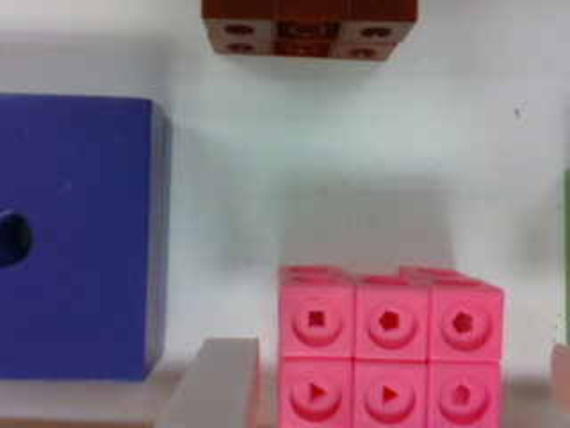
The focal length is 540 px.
Has the point at (449, 234) got more than 20 inches of space between it and the camera?
A) Yes
B) No
Answer: B
In this picture, how far from the camera is the point at (278, 40)?
A) 6 inches
B) 9 inches
Answer: A
Less than 3 inches from the camera: is that where the point at (310, 205) is?
A) Yes
B) No
Answer: B
ok so the point at (526, 254) and the point at (79, 239), which one is further away from the camera in this shot
A) the point at (526, 254)
B) the point at (79, 239)
Answer: A
Find the depth of the point at (266, 204).
A) 7 inches
B) 4 inches
Answer: A
Could you estimate how far the point at (474, 275) is from the camera?
A) 7 inches
B) 5 inches
Answer: A
